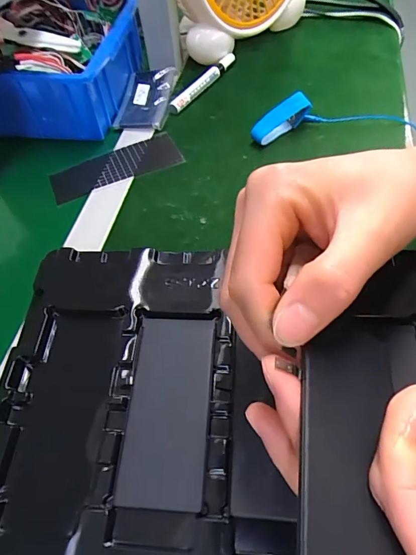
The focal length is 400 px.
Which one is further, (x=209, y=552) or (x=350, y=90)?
(x=350, y=90)

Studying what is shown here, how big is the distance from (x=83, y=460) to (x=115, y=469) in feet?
0.063

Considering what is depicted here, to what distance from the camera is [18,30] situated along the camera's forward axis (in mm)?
463

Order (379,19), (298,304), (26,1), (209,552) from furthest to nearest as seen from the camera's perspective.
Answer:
(379,19), (26,1), (209,552), (298,304)

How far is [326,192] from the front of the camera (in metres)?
0.159

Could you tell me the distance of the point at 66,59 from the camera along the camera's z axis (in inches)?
17.98

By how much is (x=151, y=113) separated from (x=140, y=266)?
0.952 feet

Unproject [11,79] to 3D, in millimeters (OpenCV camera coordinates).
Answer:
(-210, -212, 424)

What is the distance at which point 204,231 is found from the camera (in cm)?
38.8

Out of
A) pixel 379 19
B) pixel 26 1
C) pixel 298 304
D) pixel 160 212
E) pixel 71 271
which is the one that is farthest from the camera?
pixel 379 19

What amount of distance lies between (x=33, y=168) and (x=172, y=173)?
189mm

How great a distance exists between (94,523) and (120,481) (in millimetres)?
22

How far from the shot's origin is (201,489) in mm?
211

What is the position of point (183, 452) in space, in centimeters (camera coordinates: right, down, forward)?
(-1.4, 9.8, 22.2)

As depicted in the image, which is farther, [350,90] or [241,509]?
[350,90]

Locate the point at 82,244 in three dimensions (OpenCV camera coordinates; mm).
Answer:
(-129, -34, 406)

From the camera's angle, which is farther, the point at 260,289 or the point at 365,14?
the point at 365,14

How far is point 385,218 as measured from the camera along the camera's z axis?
15.3 centimetres

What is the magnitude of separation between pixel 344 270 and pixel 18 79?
43.2cm

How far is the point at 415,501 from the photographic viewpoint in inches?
4.45

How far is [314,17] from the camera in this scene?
626 mm

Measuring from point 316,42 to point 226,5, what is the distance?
142mm

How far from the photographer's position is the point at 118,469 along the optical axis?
0.219 m
